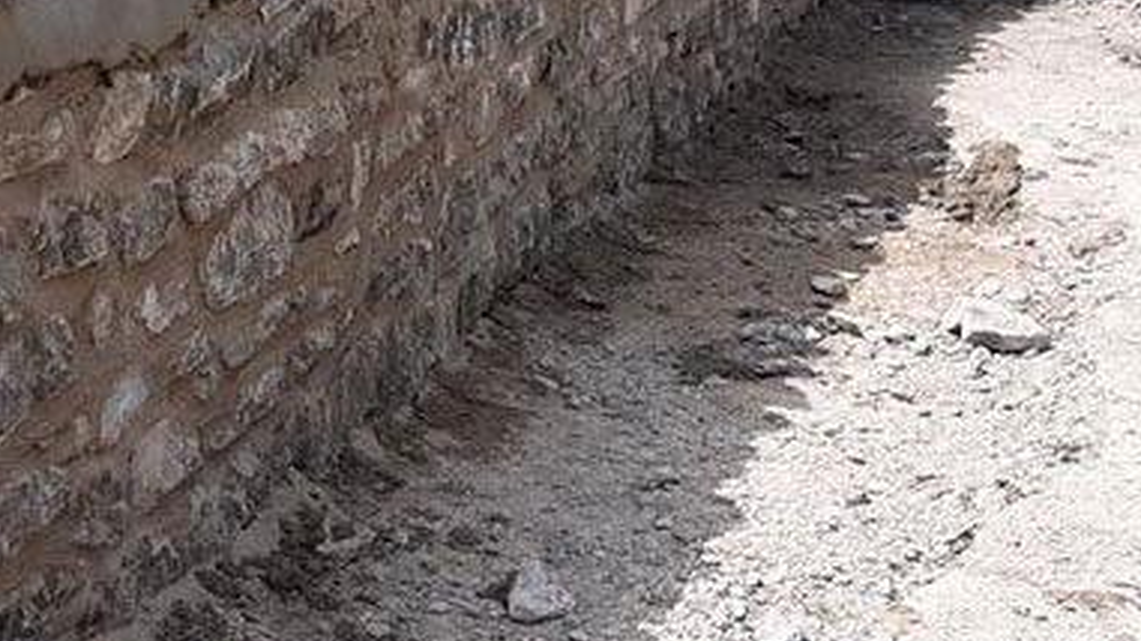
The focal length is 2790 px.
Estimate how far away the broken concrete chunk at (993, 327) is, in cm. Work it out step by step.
Endpoints: (949, 315), (1053, 341)
True size ≈ 26.0 cm
Size in the image = √((1053 - 949)² + (341 - 315)²) = 107 px
Depth = focal length · true size / size in the image = 2790 · 26.0 / 107 = 677.9 cm
